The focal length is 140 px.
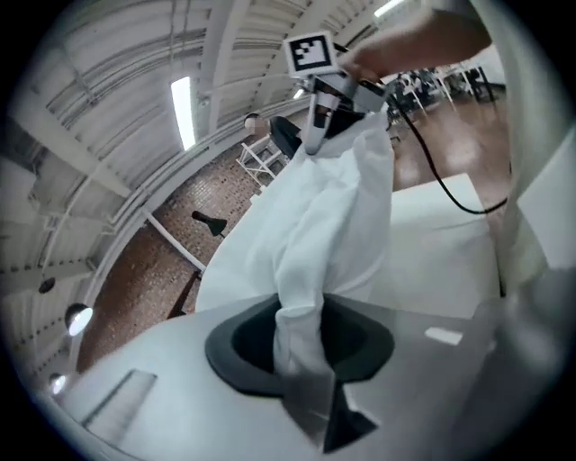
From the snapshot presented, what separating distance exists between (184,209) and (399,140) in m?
4.806

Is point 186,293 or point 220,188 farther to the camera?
point 220,188

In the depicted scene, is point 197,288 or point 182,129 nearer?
point 182,129

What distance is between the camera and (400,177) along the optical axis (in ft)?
5.219

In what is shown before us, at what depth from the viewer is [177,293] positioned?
203.1cm

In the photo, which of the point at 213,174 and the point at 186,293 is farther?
the point at 213,174

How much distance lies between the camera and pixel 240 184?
286.1 cm

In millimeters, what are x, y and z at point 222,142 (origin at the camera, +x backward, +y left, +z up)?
(-2670, 1600, 1974)

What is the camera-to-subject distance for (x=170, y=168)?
1.835 meters

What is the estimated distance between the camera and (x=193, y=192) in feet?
7.745

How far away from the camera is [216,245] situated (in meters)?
2.511

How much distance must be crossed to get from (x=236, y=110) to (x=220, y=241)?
3.073 metres

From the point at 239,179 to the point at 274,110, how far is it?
2279 mm

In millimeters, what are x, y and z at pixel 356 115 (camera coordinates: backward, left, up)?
(-186, -115, 197)

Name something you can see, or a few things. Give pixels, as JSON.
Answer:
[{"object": "pillowcase", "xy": [306, 217]}]

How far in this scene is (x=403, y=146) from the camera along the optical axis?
205.0cm

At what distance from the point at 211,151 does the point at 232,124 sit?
2.443ft

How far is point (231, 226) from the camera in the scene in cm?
269.5
